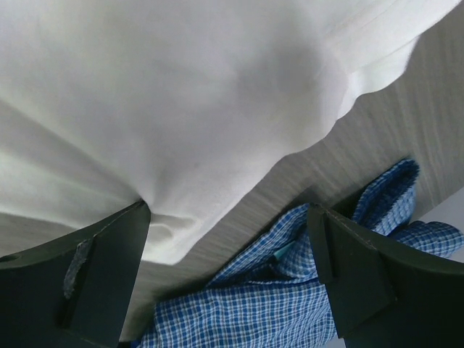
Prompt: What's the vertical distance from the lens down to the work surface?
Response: 110 millimetres.

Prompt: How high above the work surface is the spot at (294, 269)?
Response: 32 millimetres.

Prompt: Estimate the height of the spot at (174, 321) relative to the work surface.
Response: 24 millimetres.

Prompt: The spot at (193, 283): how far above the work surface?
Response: 0 millimetres.

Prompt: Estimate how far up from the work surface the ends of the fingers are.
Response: 19 millimetres.

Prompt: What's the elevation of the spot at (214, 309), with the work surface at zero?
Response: 23 millimetres.

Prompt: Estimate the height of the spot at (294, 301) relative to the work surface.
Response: 41 millimetres.

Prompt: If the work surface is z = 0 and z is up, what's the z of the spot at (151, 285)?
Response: 0 millimetres.

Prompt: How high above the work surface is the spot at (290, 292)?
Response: 37 millimetres.

